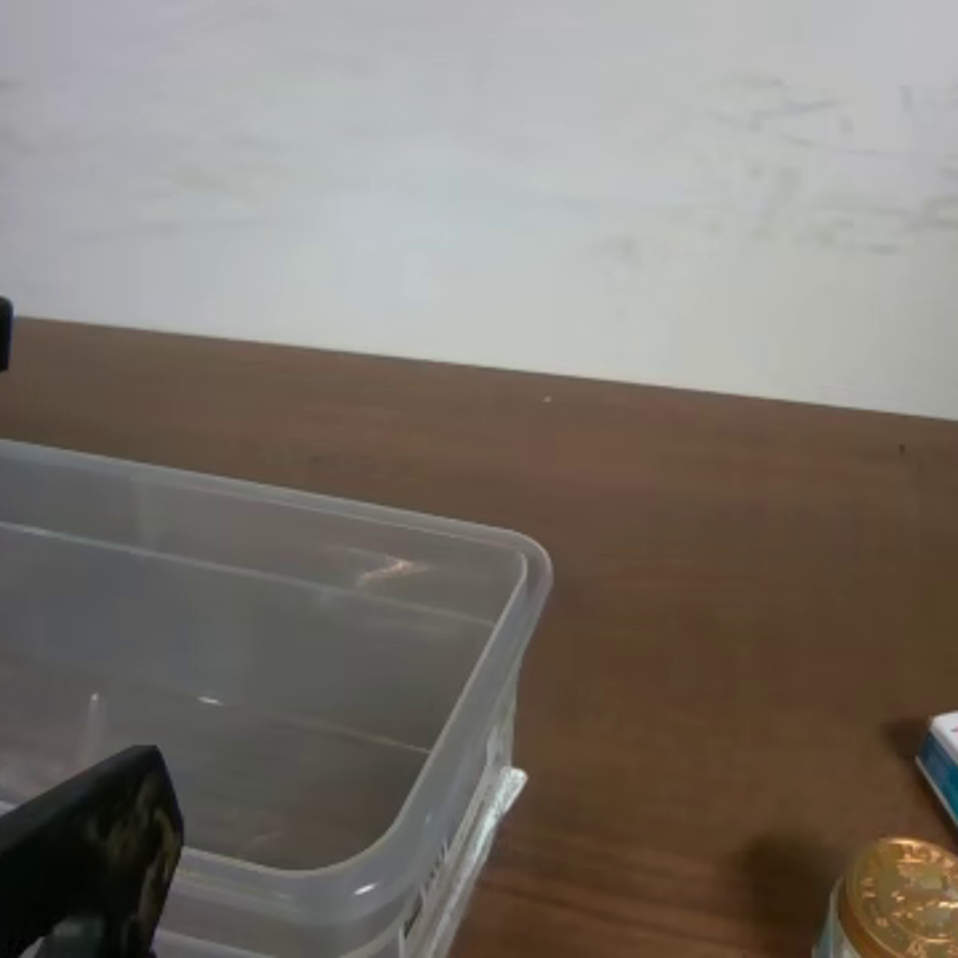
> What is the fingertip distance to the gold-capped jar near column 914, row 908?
6.6 inches.
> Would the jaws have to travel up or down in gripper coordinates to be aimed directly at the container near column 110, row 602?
Down.
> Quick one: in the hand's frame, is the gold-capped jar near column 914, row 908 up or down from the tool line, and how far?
4.8 inches down.
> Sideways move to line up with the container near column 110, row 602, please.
7.1 inches to the left.
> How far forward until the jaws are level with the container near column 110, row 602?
7.8 inches.
